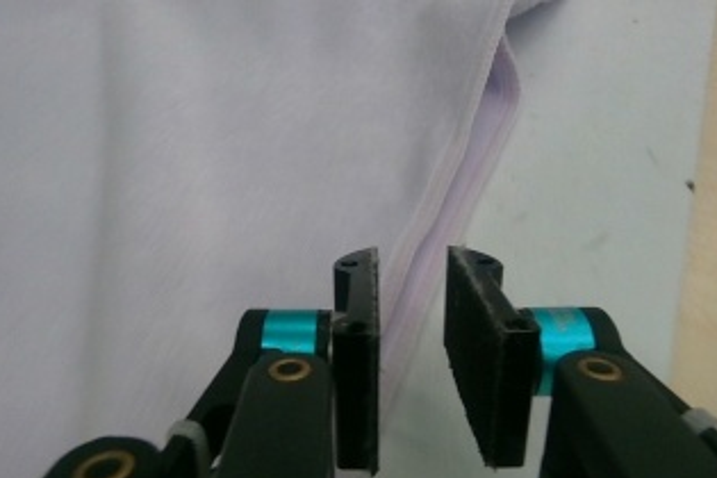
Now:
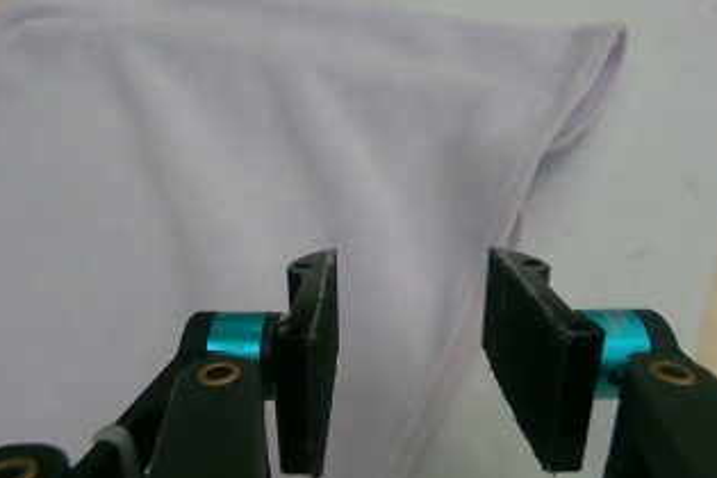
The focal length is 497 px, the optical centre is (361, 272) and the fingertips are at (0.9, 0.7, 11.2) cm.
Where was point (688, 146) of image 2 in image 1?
[644, 110]
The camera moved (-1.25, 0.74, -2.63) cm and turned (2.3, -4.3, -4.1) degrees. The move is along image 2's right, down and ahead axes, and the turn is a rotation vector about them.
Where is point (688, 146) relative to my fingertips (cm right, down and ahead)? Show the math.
Match in image 1: (644, 110)
Lens distortion: small, but there's too little parallax to triangulate reliably
Estimated depth ≈ 19.4 cm
Right of the camera ≈ 12.9 cm
Down from the camera ≈ -5.0 cm
From the fingertips = (right, down, depth) - fingertips = (12.9, -5.0, 19.4) - (0.9, 0.7, 11.2) = (12.0, -5.7, 8.2) cm
Between the fingers? no
